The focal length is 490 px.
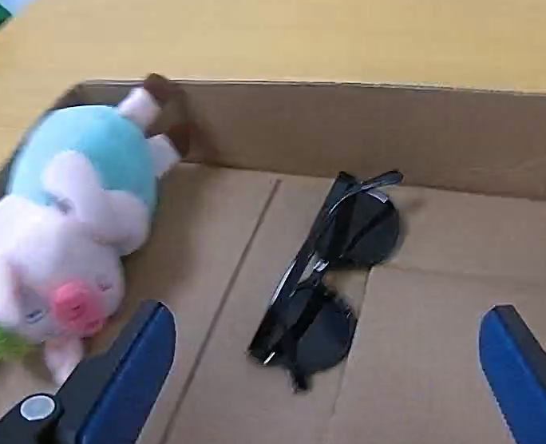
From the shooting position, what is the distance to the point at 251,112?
1.134ft

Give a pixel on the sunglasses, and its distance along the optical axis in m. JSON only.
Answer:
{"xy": [316, 330], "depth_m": 0.286}

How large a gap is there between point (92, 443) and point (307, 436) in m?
0.20

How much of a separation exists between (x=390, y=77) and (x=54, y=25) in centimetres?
55.7

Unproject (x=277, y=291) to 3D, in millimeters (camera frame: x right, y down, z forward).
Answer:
(2, 43, 304)

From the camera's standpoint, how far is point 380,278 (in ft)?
0.99

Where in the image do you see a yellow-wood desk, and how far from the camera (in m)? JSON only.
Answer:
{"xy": [403, 5], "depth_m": 0.506}

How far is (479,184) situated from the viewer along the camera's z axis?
0.32m

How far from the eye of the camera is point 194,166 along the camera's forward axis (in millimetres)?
397

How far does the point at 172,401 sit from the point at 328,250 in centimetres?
13.7

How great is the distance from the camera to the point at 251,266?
0.33 meters

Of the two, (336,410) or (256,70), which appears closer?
(336,410)

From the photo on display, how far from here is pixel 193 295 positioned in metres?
0.32

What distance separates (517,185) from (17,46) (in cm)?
73.0

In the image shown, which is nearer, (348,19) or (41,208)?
(41,208)

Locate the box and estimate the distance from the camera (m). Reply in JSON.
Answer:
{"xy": [403, 125], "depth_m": 0.309}

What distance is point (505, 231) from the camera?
0.30 metres

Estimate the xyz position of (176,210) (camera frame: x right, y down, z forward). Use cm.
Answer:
(-7.4, -0.8, 37.2)

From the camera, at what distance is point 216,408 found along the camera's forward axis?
274 millimetres

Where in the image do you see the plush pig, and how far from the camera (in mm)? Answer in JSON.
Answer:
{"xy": [68, 229], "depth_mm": 286}

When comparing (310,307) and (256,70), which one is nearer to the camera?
(310,307)
